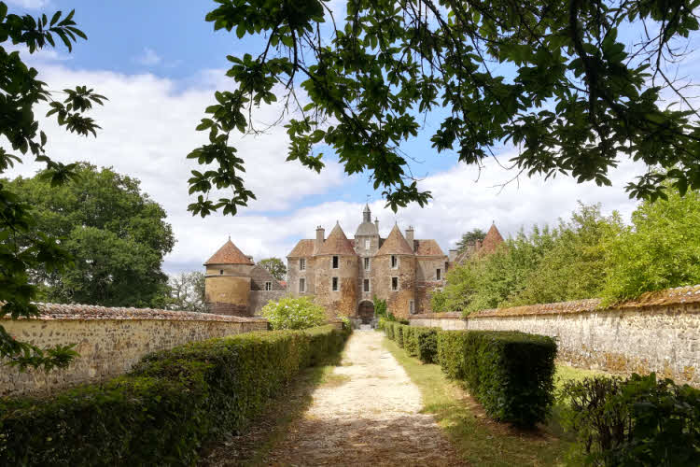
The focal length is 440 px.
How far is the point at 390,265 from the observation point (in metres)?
49.7

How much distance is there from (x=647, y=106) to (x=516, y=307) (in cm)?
1448

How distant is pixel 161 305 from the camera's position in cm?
3462

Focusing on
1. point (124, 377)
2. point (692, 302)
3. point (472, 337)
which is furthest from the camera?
point (472, 337)

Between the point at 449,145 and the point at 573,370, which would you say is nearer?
the point at 449,145

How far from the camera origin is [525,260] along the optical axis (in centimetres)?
2477

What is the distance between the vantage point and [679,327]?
26.7 ft

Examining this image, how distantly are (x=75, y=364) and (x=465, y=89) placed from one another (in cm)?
1085

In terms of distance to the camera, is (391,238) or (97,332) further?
(391,238)

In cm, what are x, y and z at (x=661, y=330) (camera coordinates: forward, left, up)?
(864, -611, -190)

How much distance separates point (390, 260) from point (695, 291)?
42.1m

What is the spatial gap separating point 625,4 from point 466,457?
5.52 meters

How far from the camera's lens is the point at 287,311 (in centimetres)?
2508

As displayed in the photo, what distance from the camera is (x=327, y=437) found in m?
7.09

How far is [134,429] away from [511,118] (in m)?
3.83

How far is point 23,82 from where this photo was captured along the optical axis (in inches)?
139

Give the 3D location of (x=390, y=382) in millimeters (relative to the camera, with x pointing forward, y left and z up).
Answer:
(12445, -1149, -4212)

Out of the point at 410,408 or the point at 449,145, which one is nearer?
the point at 449,145

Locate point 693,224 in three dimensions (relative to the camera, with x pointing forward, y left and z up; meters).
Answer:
(9.47, -7.40, 0.19)

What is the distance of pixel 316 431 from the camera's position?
7480mm

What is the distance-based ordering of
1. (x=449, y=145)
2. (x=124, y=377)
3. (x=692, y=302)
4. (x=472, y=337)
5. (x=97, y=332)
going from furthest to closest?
(x=97, y=332) > (x=472, y=337) > (x=692, y=302) > (x=449, y=145) > (x=124, y=377)

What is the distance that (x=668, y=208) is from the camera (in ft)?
34.6

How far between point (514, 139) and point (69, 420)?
3934 mm
